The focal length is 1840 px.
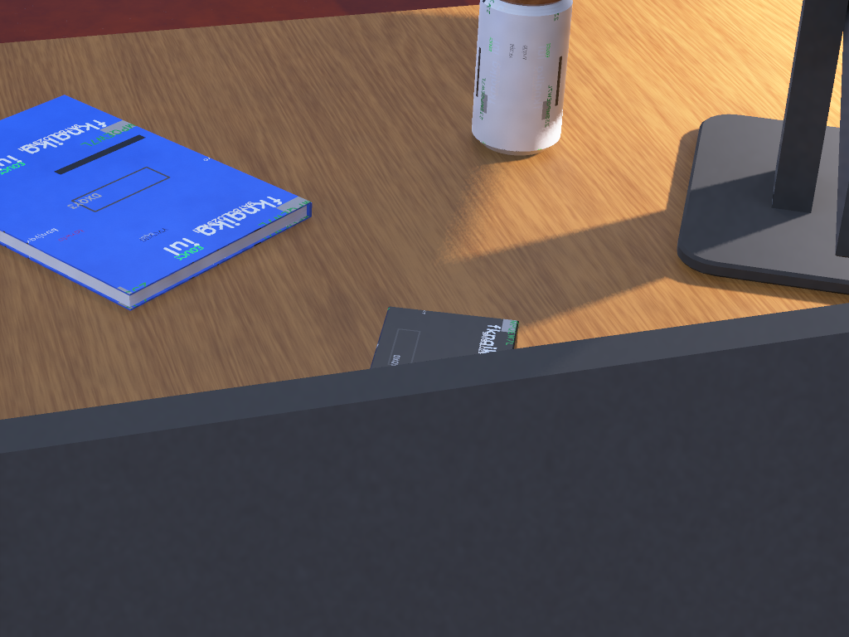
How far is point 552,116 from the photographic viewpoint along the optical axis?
123.3 centimetres

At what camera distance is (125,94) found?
1299 mm

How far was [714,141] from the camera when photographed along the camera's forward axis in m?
1.254

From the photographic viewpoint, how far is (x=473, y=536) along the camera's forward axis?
0.709 meters

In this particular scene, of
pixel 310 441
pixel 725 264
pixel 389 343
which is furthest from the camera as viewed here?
pixel 725 264

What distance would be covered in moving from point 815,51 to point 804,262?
128 millimetres

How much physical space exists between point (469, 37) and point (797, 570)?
0.726 meters

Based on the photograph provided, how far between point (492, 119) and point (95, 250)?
29.5 centimetres

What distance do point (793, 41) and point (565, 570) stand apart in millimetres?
806

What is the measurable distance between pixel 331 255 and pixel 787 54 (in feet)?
1.568

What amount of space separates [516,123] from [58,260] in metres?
0.326

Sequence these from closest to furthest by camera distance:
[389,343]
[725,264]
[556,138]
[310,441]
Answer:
[310,441] → [389,343] → [725,264] → [556,138]

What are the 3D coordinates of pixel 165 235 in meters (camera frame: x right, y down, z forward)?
(-0.156, -0.050, 1.106)

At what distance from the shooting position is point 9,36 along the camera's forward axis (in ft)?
10.382

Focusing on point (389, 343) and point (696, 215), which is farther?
point (696, 215)

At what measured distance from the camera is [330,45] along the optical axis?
1.390 meters

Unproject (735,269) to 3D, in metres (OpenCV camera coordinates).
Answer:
(0.188, -0.029, 1.109)

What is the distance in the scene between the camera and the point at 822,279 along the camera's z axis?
1.102m

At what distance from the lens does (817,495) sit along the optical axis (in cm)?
75.6

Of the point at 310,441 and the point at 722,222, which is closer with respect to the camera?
the point at 310,441

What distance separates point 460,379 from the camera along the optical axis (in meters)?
0.674

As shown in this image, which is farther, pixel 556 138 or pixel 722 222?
pixel 556 138

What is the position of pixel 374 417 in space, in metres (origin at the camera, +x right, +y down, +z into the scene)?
(-0.018, 0.036, 0.664)
